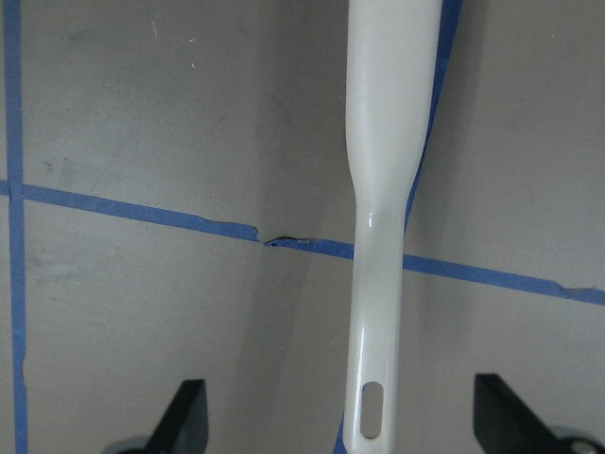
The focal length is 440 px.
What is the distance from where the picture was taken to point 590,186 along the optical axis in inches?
9.84

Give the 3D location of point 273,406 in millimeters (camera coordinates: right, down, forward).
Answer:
(-21, 126, 311)

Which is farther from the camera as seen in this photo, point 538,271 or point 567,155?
point 538,271

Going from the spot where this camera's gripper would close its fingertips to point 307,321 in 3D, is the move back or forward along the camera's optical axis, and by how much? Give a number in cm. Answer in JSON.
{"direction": "forward", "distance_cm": 12.8}

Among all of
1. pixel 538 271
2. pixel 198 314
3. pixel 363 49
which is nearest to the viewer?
pixel 363 49

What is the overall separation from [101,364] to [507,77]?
0.32 m

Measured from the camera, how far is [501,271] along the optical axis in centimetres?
26.9

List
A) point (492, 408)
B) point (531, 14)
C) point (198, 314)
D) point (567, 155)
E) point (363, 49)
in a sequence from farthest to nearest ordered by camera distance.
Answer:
point (198, 314) > point (567, 155) > point (531, 14) > point (363, 49) > point (492, 408)

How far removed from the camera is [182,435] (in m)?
0.12

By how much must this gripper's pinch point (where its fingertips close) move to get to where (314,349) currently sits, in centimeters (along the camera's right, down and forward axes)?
(-0.5, 2.3, 13.4)

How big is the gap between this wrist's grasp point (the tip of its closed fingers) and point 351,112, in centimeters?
11.7

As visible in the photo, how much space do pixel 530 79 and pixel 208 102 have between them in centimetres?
17.6

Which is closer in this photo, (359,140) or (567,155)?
(359,140)

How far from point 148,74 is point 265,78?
0.07 m

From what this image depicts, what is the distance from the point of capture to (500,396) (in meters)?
0.13

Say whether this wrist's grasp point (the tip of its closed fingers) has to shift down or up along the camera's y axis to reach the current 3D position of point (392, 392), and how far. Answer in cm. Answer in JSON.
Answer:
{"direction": "down", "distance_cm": 2.0}

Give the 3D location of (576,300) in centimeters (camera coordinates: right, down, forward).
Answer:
(17.0, 4.5, 27.2)

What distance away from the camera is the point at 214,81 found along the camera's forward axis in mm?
245

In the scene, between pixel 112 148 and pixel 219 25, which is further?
pixel 112 148

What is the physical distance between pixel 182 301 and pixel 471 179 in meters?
0.20

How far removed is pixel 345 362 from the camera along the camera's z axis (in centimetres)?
29.6

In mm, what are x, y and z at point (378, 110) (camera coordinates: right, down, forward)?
(33, -52, 191)

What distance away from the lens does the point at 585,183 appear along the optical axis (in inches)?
9.82

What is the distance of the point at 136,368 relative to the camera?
0.31 meters

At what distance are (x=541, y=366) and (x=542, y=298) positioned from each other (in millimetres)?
50

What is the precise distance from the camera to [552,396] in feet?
0.97

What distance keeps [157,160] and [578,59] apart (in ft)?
0.78
